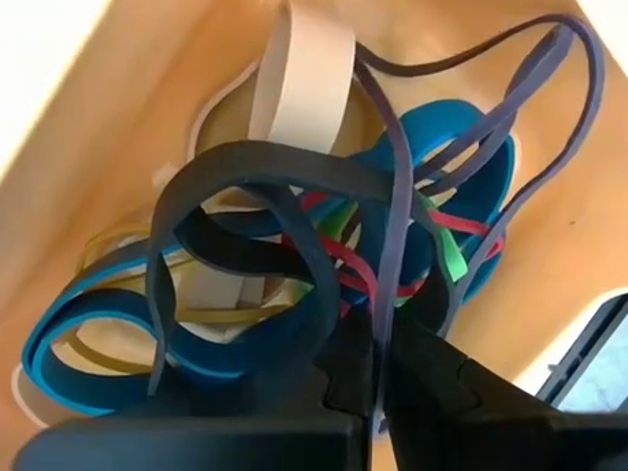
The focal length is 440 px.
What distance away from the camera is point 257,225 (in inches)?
4.56

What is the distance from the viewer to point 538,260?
15.0 cm

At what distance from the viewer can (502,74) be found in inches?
5.36

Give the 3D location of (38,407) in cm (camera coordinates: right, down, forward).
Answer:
(-8.9, 5.6, 14.6)

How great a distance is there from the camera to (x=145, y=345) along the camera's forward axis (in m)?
0.149

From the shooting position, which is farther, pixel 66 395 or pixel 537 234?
pixel 537 234

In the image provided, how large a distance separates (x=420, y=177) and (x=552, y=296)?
0.071m

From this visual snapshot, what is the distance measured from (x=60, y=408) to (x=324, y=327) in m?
0.099

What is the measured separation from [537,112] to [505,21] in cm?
3.6

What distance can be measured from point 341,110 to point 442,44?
0.204 ft

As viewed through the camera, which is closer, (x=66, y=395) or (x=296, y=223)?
(x=296, y=223)

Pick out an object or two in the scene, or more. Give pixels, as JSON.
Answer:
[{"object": "thin dark band", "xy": [397, 195]}]

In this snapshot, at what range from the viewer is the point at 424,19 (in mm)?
133

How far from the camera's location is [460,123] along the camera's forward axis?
113 millimetres

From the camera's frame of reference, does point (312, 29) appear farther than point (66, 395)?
No

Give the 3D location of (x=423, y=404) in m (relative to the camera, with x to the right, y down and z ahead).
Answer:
(0.017, 0.026, 0.068)

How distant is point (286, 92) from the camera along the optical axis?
3.66 inches

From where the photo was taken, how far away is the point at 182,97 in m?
0.125
